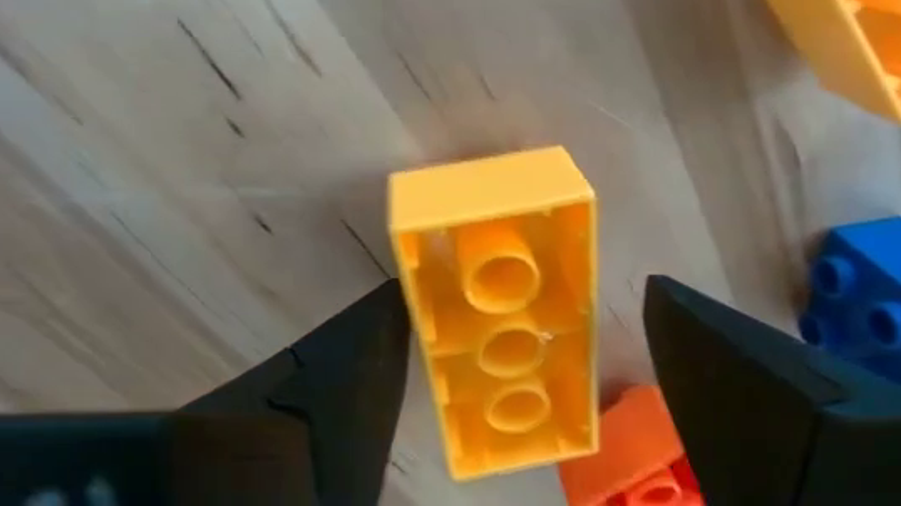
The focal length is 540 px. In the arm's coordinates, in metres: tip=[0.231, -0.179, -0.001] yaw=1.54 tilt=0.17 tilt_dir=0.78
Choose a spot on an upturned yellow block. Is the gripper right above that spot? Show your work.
Upturned yellow block: pixel (498, 305)
Spot straight below the gripper: (531, 298)
Offset right in the picture: about -0.008 m
Offset up in the picture: about 0.010 m
Picture right, in the arm's axes = (cos(yaw), sin(yaw)) = (cos(1.54), sin(1.54)) = (0.031, 1.000)
Picture up, in the arm's axes = (-sin(yaw), cos(yaw)) = (-1.000, 0.031)
Move = offset right * picture right + offset up * picture up = -0.008 * (0.031, 1.000) + 0.010 * (-1.000, 0.031) = (-0.010, -0.008) m
Target = tip + move = (0.231, -0.179) + (-0.010, -0.008) = (0.221, -0.187) m
Distance to move = sqrt((-0.010)^2 + (-0.008)^2) = 0.013 m
Lined up (within 0.02 m)? 0.013 < 0.02, so yes
